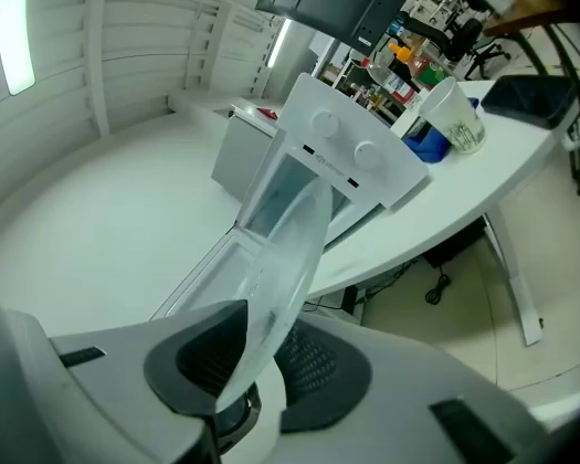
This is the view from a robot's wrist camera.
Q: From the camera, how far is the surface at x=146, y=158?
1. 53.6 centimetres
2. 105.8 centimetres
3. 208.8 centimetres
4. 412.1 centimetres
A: 2.
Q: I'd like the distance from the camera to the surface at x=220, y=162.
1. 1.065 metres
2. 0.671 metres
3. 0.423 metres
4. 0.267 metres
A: 1.
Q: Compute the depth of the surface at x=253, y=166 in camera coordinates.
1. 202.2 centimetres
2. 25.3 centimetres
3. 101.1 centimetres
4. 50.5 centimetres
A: 3.
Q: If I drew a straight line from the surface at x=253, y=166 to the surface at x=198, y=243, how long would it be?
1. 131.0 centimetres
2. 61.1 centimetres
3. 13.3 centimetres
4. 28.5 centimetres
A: 2.
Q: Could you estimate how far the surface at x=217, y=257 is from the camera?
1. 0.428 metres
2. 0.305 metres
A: 1.
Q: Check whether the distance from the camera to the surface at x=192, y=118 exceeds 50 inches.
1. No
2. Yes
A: 2.
